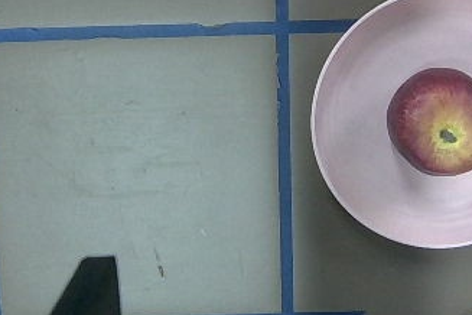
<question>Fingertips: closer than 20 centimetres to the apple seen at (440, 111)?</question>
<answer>No</answer>
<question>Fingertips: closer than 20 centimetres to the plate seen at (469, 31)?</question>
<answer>No</answer>
